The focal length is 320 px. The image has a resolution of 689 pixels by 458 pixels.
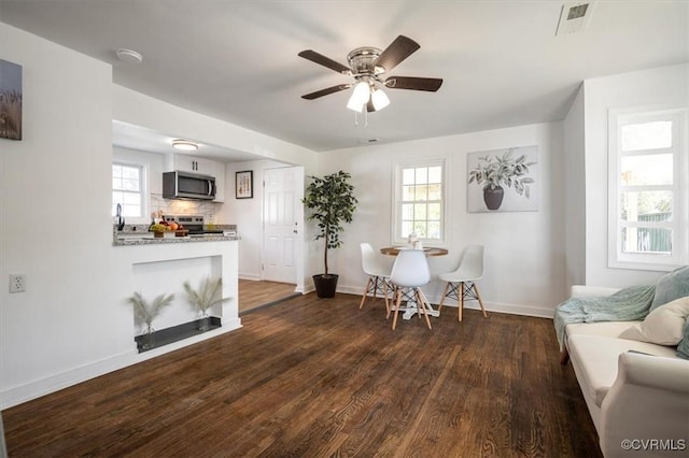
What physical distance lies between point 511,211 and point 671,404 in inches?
123

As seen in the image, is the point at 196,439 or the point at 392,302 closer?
the point at 196,439

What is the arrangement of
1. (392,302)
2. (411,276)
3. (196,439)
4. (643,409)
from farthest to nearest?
1. (392,302)
2. (411,276)
3. (196,439)
4. (643,409)

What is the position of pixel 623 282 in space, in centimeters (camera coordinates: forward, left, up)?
(266, -231, -44)

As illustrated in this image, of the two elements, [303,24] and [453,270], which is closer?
[303,24]

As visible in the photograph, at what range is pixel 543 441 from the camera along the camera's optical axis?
1.69 meters

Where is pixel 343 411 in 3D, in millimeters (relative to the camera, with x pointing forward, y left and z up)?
(1981, 3, -1123)

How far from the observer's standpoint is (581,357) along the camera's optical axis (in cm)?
172

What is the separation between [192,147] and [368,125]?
9.31ft

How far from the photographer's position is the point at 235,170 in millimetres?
6496

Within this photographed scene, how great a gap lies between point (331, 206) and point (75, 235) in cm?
321

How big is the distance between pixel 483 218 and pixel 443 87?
2046 millimetres

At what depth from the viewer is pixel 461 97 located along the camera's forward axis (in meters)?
3.09

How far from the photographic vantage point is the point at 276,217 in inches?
239

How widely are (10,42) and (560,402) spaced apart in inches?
163

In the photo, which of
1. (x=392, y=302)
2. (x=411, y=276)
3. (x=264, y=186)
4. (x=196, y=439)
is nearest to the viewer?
(x=196, y=439)

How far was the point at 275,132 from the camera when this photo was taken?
169 inches

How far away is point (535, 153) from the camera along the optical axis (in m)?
3.96

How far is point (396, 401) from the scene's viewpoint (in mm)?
2090

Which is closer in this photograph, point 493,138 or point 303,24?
point 303,24

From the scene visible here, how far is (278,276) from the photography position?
6.06m

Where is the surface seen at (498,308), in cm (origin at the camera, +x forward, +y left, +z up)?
(418, -201, -103)

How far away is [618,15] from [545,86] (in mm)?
994
